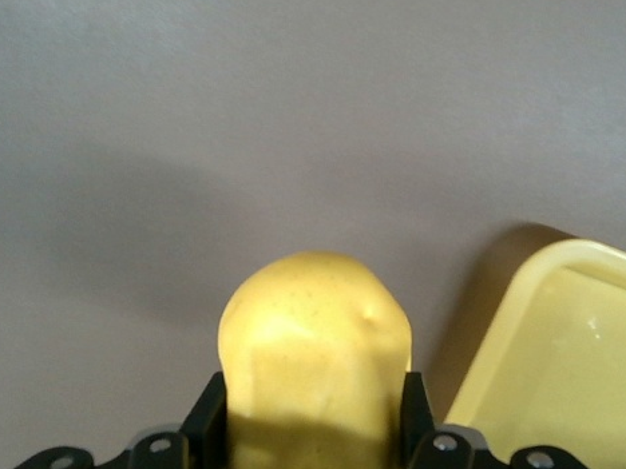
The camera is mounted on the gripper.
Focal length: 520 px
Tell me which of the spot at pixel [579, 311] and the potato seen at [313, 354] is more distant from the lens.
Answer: spot at pixel [579, 311]
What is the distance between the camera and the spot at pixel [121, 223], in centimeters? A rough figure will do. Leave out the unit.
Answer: 30
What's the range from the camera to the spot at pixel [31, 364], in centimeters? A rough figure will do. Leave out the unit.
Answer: 33
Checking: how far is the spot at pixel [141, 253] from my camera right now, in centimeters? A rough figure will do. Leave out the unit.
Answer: 31
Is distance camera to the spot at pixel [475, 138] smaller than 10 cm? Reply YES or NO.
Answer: NO.
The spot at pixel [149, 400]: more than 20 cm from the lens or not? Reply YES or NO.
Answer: YES.
